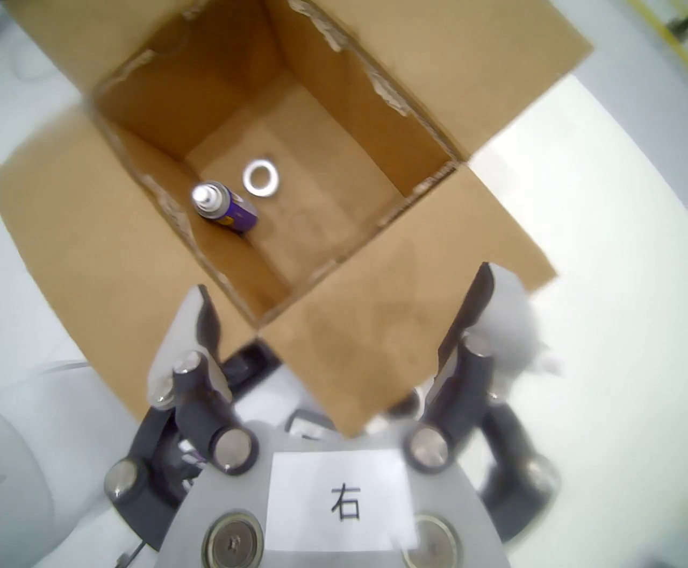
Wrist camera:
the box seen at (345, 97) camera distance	30.1 centimeters
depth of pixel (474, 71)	18.6 centimeters
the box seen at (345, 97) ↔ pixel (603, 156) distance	37.9 centimeters
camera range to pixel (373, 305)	21.1 centimeters
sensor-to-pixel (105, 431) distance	33.6 centimeters
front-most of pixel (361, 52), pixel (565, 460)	pixel (361, 52)
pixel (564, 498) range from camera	34.1 centimeters
